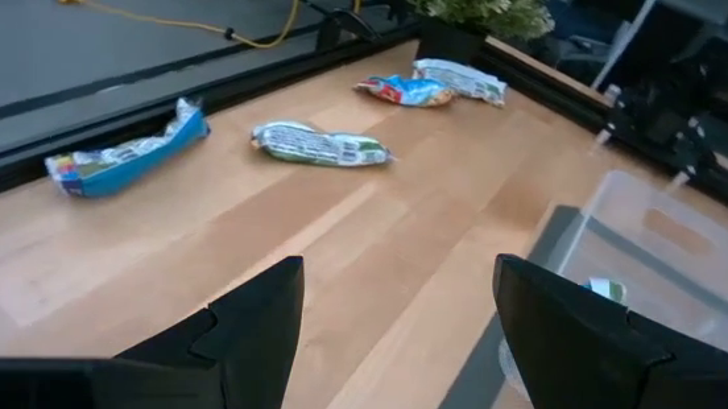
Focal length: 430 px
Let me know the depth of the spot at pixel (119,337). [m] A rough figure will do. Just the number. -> 0.22
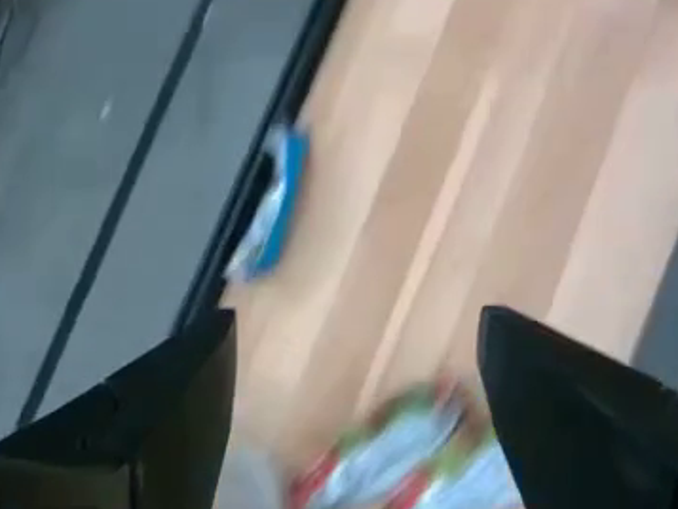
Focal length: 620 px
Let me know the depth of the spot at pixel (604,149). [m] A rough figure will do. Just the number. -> 0.40
